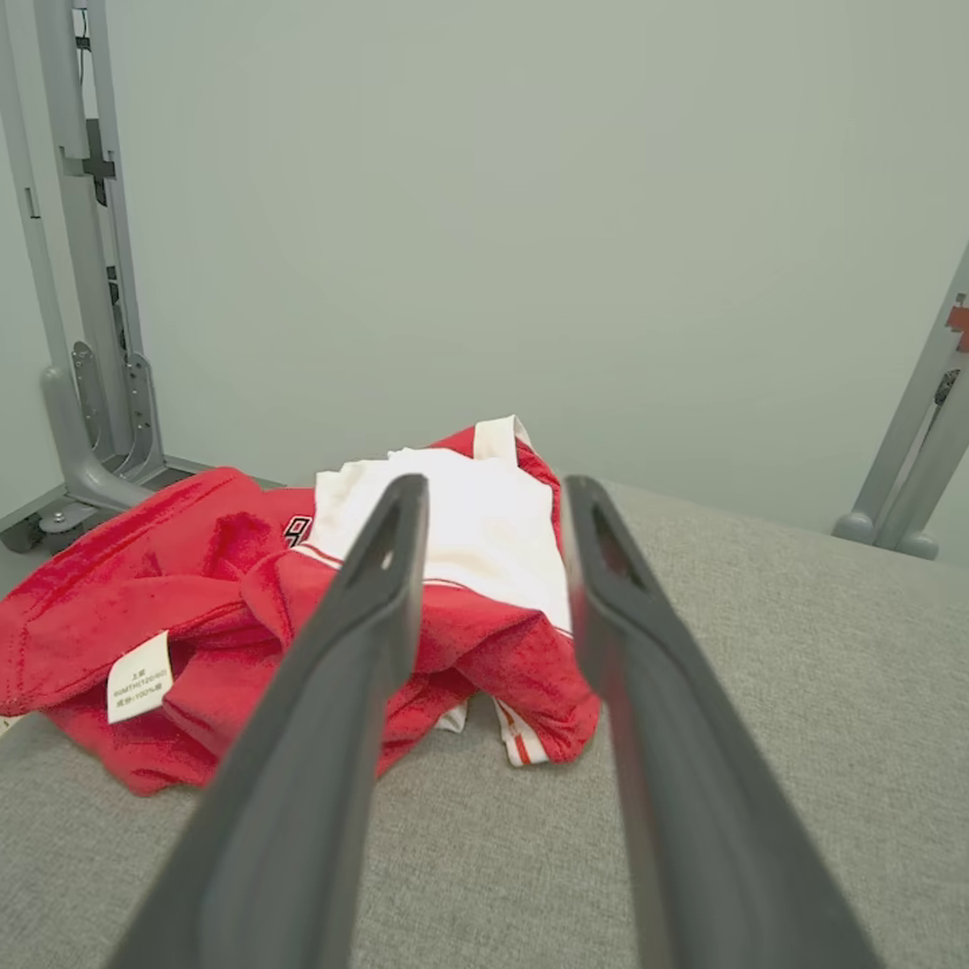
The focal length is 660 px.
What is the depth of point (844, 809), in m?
0.272
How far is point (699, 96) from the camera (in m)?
0.633
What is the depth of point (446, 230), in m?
0.760
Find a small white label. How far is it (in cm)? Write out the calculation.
Location: (139, 677)
Opposite edges: (106, 681), (171, 674)
Apparent size = √((171 - 106)² + (681 - 674)²) = 65 px
Real size ≈ 2.8 cm
Depth = focal length · real size / apparent size = 660 · 2.8 / 65 = 28.4 cm
